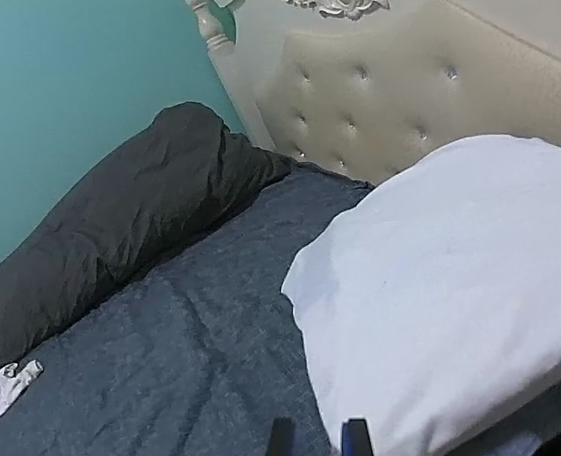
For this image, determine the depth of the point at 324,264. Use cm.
31.3cm

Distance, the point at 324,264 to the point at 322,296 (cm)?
3.7cm

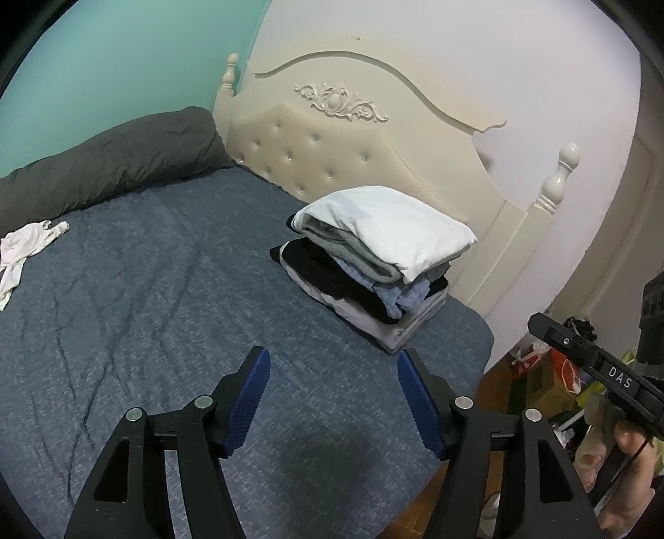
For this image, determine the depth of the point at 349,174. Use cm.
73.3cm

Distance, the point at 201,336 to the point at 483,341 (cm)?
64.9cm

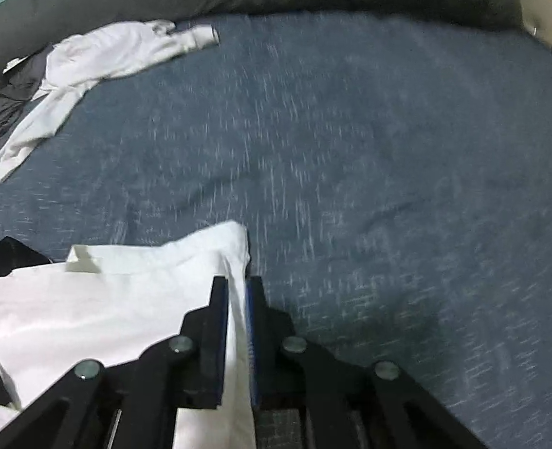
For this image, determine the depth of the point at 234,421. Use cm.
12.9cm

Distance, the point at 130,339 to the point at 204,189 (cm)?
12.8cm

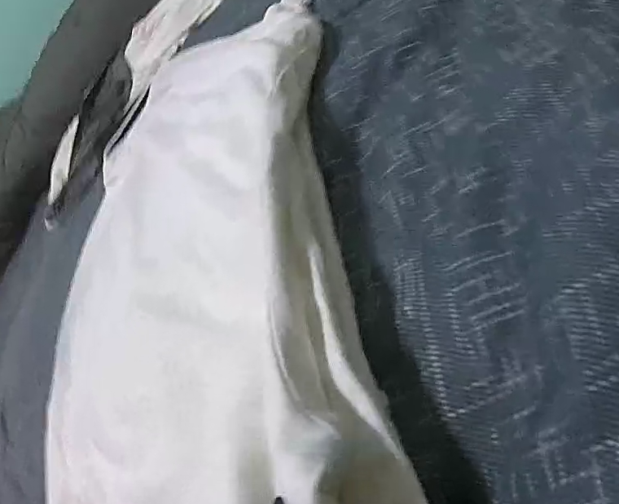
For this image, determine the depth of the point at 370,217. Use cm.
17.0cm

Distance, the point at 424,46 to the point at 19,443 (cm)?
51.9cm

